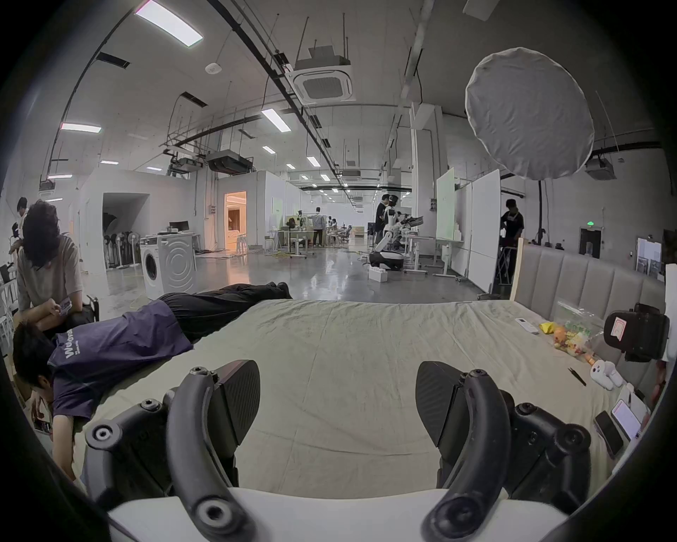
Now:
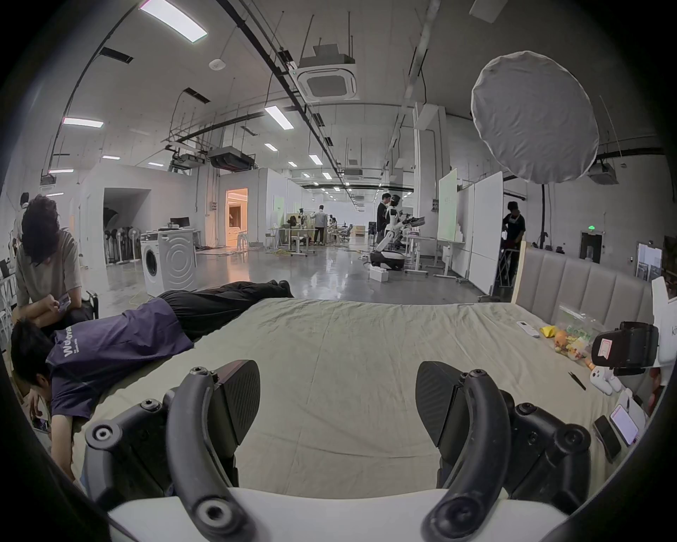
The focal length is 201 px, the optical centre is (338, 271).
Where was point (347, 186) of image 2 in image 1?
[345, 188]
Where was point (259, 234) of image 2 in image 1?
[258, 237]
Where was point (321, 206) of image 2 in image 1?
[317, 209]
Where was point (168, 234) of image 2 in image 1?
[167, 238]
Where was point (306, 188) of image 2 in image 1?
[305, 190]
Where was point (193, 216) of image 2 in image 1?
[192, 219]
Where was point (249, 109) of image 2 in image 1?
[246, 112]
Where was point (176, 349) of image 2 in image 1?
[175, 350]
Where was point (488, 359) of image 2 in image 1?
[486, 357]
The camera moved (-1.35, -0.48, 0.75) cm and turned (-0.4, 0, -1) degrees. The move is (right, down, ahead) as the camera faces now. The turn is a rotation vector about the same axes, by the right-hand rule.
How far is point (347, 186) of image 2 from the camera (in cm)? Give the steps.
In image 1: (345, 188)
Lens distortion: small
With the camera's turn undone = (345, 188) rotated by (0.4, 0, 1) degrees = (346, 186)
Parallax in x = 346 − 347 = -1 px, too small to triangulate
Estimated depth ≈ 696.7 cm
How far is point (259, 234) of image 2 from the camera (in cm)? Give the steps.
In image 1: (258, 237)
Lens distortion: small
With the camera's turn undone = (258, 237) rotated by (0.4, 0, 1) degrees = (259, 234)
Parallax in x = 259 − 259 = 0 px, too small to triangulate
Estimated depth ≈ 666.9 cm
